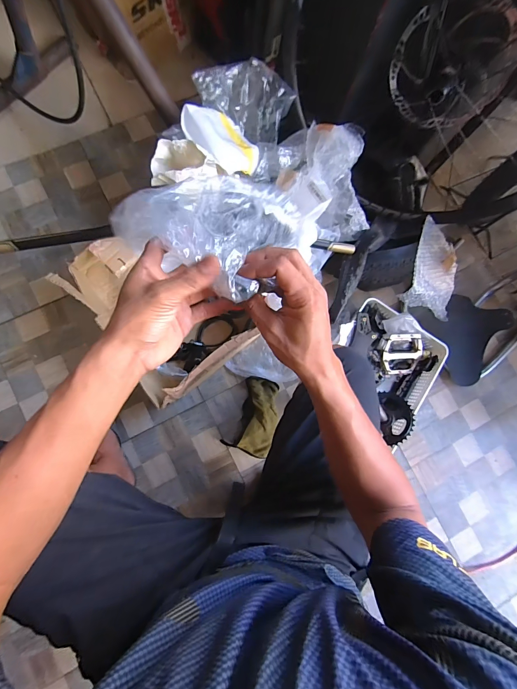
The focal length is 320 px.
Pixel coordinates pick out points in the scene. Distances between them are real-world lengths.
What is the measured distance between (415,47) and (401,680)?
84.3cm

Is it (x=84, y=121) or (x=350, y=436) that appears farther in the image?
(x=84, y=121)

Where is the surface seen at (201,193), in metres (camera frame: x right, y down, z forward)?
(-0.072, -0.191, 0.401)

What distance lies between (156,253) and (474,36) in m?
0.630

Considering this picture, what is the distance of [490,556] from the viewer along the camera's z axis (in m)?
0.796

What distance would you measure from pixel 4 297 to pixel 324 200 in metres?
0.820

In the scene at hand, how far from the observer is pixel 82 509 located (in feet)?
1.224

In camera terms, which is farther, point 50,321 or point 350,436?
point 50,321

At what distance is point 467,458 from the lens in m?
0.836

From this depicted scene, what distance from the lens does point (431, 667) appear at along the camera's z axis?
0.199 meters

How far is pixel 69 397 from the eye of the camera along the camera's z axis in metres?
0.278

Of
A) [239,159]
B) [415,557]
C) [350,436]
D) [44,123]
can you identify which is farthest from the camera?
[44,123]

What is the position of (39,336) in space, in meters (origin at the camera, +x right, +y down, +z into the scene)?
(-0.562, -0.021, 0.815)

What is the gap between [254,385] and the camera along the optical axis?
31.27 inches

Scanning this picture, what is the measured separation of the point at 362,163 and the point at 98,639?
1.006 metres

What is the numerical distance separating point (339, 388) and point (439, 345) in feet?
1.901

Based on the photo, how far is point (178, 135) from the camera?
23.72 inches

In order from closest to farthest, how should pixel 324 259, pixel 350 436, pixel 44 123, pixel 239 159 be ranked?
pixel 350 436
pixel 239 159
pixel 324 259
pixel 44 123

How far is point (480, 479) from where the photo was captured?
2.723ft

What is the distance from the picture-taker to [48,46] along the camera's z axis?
33.82 inches

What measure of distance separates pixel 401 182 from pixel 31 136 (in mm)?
986

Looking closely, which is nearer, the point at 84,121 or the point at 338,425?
the point at 338,425

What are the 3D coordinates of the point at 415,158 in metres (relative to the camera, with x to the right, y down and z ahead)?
(0.369, -0.439, 0.746)
